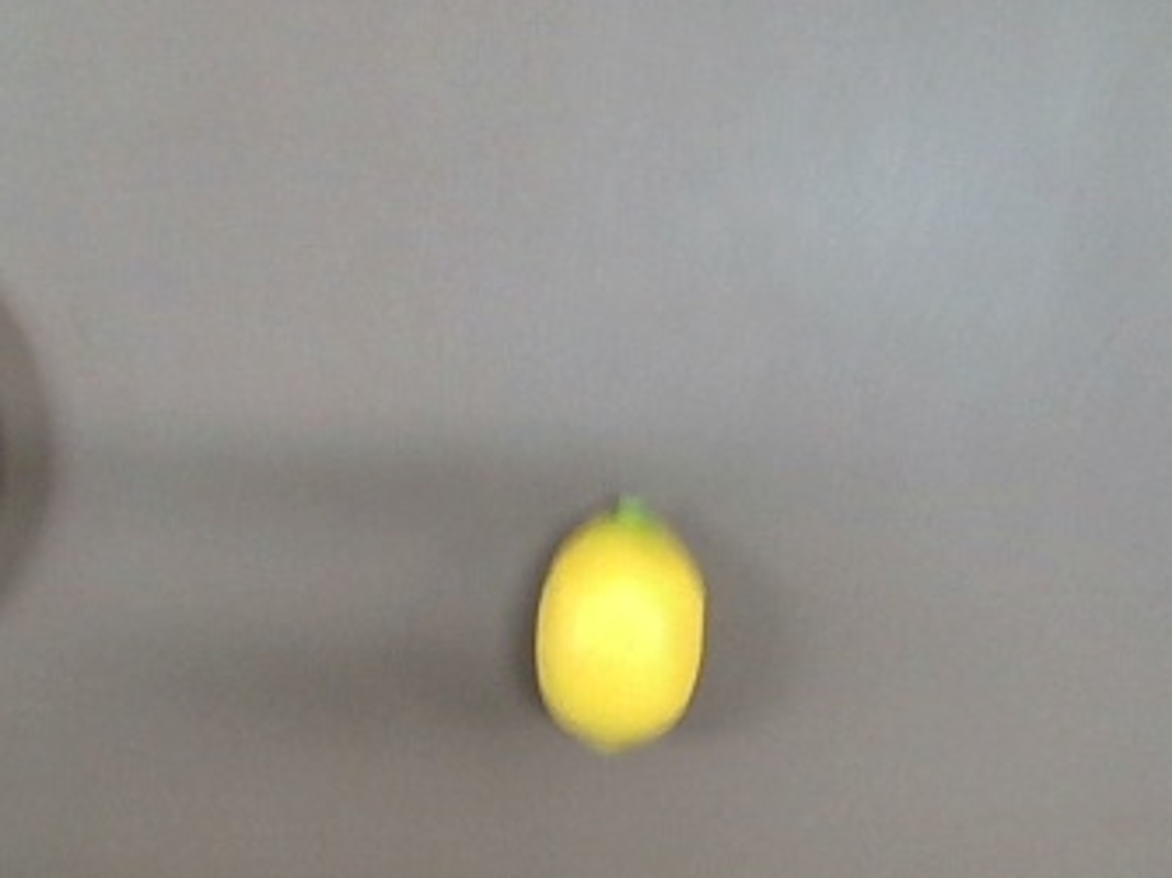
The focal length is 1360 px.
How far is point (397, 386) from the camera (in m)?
0.52
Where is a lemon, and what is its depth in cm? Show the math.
Pixel: (624, 589)
Opposite edges: (620, 501), (620, 746)
Size in the image = 746 - 501 = 245 px
True size ~ 8.7 cm
Distance from the camera = focal length * true size / size in the image = 1360 * 8.7 / 245 = 48.3 cm
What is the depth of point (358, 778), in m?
0.55
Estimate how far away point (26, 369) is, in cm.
53.5
